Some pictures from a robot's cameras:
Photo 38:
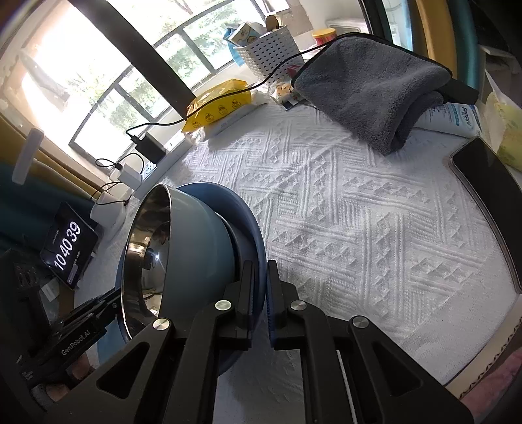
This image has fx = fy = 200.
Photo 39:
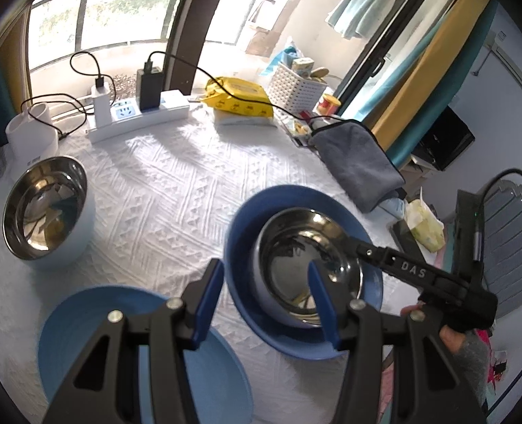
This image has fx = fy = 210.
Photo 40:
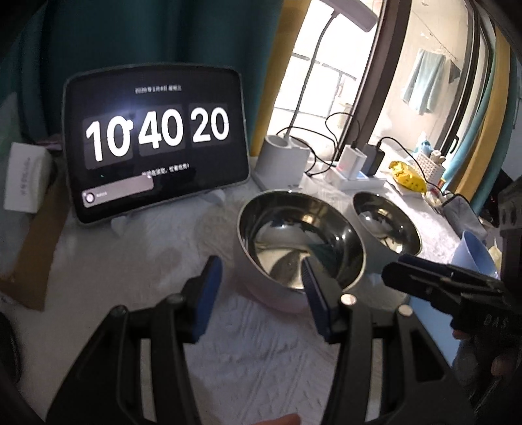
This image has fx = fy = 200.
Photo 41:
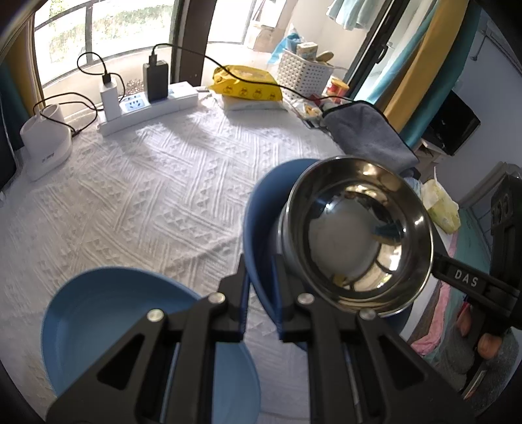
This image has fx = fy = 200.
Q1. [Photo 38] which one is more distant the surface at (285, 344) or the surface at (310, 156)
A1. surface at (310, 156)

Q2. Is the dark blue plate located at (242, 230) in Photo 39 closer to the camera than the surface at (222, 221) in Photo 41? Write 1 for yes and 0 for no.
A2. 1

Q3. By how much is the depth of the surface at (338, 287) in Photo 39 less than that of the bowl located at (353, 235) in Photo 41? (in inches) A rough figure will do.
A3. 2

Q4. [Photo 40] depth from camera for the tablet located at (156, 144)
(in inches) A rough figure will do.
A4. 8

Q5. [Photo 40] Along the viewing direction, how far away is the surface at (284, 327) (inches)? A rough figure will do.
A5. 6

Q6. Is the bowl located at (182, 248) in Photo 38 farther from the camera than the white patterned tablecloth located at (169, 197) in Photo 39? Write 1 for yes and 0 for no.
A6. 0

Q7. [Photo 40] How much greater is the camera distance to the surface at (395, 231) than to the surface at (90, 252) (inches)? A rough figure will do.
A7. 3

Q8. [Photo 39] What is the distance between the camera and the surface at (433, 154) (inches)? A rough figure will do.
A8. 46

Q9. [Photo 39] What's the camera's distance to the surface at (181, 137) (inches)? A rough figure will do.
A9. 12

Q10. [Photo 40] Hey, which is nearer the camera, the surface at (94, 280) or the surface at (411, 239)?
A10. surface at (94, 280)

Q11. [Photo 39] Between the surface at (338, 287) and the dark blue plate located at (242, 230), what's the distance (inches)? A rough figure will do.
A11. 4

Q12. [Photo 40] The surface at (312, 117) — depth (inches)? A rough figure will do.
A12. 80

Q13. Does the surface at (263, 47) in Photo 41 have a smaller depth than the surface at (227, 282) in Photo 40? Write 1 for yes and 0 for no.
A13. 0

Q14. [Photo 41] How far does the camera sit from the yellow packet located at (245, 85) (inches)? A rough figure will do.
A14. 12

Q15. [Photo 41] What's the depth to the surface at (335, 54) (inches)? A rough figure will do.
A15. 62

